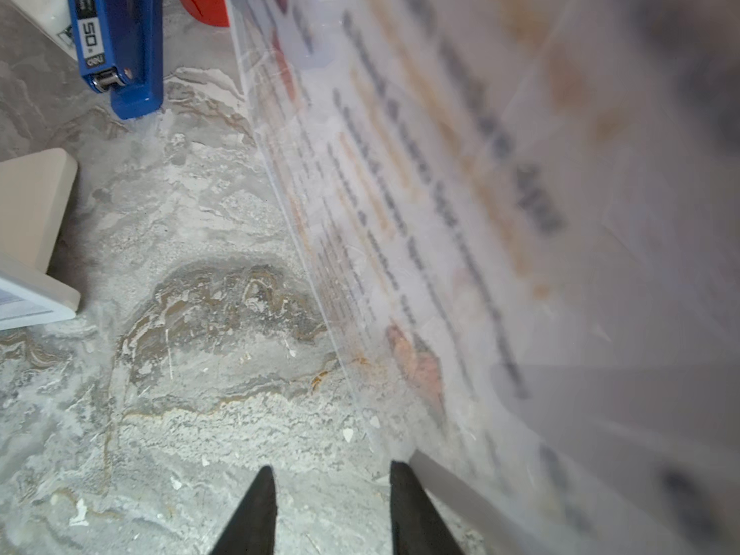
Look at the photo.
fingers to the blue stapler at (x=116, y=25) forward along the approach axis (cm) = 17.4
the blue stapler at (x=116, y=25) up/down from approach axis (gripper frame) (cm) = 13.0 up
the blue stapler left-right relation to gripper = left
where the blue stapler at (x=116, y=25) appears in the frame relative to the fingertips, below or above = above
